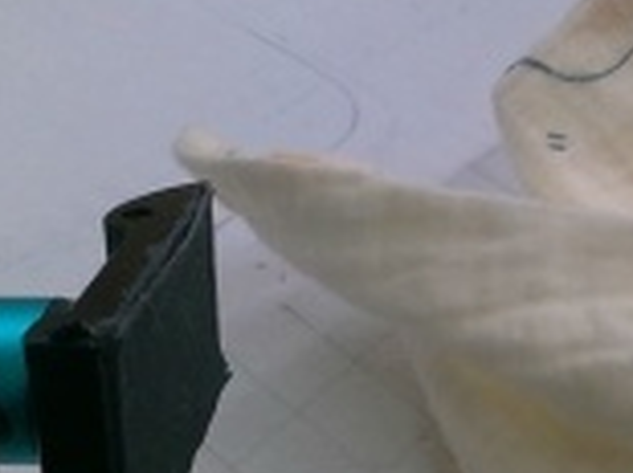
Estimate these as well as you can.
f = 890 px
The photo places the cloth @ (606, 311) at a depth of 6 inches.
From the camera's viewpoint, the closer of the surface at (336, 275) and the surface at (483, 181) is the surface at (336, 275).
Weighing the surface at (279, 267) against the surface at (508, 389) for camera distance, the nearer is the surface at (508, 389).
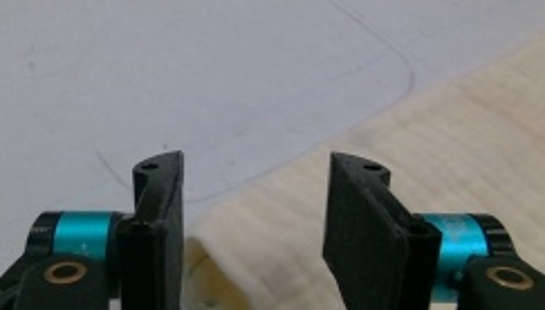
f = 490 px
The photo places the surface at (373, 293) at a depth of 3 inches.
From the camera's viewpoint, the closer of the surface at (214, 81) and the surface at (398, 281) is the surface at (398, 281).
Weighing the surface at (438, 52) against the surface at (279, 104) for camera distance, the nearer is the surface at (279, 104).
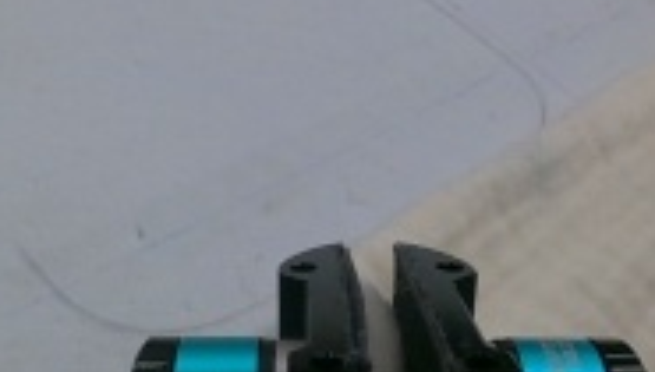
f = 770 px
The photo places the surface at (79, 246) at a depth of 6 inches.
Weighing the surface at (23, 366) against the surface at (249, 207) for camera distance, the nearer is the surface at (23, 366).
